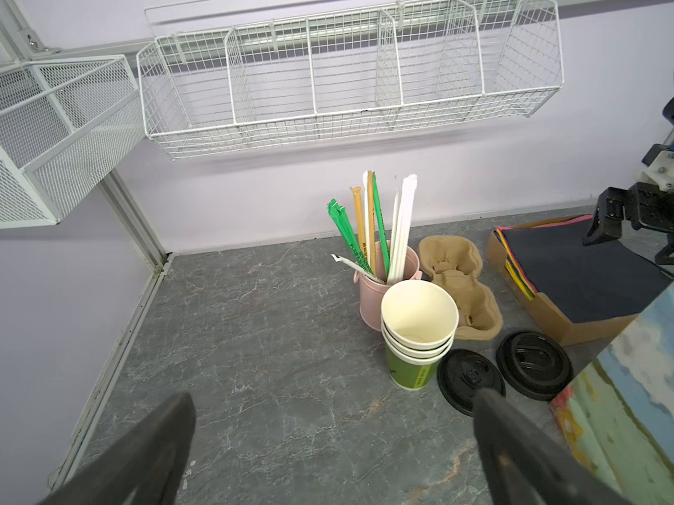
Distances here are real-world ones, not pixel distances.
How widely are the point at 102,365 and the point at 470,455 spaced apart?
2.045 ft

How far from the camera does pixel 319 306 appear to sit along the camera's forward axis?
0.54 m

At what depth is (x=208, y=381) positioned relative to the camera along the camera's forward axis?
452 millimetres

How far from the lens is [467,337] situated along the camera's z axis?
421mm

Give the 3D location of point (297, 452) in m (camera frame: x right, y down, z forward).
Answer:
(-0.053, 0.247, 0.377)

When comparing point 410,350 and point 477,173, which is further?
point 477,173

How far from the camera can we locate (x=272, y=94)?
51.0 centimetres

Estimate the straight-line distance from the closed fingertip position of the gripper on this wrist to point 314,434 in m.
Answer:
0.35

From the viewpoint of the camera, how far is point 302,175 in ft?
2.03

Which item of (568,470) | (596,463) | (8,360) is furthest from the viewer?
(8,360)

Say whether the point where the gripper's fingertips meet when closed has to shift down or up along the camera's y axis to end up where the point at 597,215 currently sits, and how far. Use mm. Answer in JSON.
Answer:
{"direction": "up", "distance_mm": 101}

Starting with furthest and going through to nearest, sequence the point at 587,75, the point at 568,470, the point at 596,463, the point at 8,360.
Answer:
the point at 587,75, the point at 8,360, the point at 596,463, the point at 568,470

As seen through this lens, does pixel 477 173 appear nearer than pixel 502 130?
No

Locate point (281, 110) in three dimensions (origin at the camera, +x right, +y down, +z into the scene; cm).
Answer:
(-10.5, -25.1, 52.7)

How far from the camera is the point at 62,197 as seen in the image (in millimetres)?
294

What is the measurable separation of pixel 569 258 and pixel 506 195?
238 mm

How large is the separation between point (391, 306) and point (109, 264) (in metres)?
0.56

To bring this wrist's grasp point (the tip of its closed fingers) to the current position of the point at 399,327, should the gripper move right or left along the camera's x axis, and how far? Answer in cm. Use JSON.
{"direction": "right", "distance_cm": 9.1}

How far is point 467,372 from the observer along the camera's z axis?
0.41m

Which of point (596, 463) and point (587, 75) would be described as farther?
point (587, 75)

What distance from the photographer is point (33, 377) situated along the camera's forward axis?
1.321ft

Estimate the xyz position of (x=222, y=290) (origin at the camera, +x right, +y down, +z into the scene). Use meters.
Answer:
(-0.240, 0.073, 0.585)

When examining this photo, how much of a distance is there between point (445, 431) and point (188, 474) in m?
0.34

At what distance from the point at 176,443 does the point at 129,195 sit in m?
0.67

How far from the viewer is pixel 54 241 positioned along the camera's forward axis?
45.4cm

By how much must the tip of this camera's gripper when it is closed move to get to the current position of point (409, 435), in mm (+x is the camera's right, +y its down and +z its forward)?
(100, 177, 288)

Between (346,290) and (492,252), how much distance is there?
29.5cm
